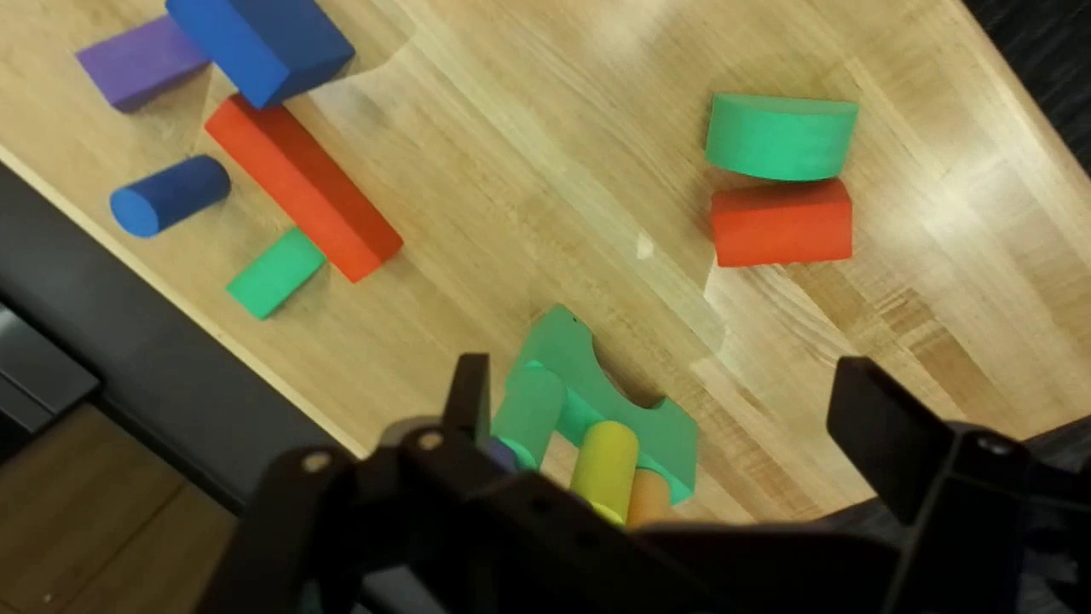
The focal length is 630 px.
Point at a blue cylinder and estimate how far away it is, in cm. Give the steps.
Pixel: (157, 201)
Endpoints: (117, 220), (226, 173)
Apparent size = sqrt((226 - 117)^2 + (220 - 173)^2) = 119 px
Actual size: about 8.7 cm
Distance from the camera = focal length * actual size / apparent size = 630 * 8.7 / 119 = 46.1 cm
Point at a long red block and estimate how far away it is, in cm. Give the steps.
Pixel: (262, 137)
Endpoints: (280, 205), (330, 157)
Apparent size = sqrt((330 - 280)^2 + (205 - 157)^2) = 69 px
Actual size: about 5.0 cm
Distance from the camera = focal length * actual size / apparent size = 630 * 5.0 / 69 = 45.7 cm
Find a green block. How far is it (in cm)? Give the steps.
Pixel: (778, 137)
Endpoints: (708, 133), (849, 143)
Apparent size = sqrt((849 - 708)^2 + (143 - 133)^2) = 141 px
Actual size: about 7.7 cm
Distance from the camera = focal length * actual size / apparent size = 630 * 7.7 / 141 = 34.4 cm
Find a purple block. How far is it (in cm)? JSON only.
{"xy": [141, 60], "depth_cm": 41.9}
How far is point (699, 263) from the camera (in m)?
0.43
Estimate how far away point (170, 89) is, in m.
0.44
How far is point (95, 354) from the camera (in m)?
1.83
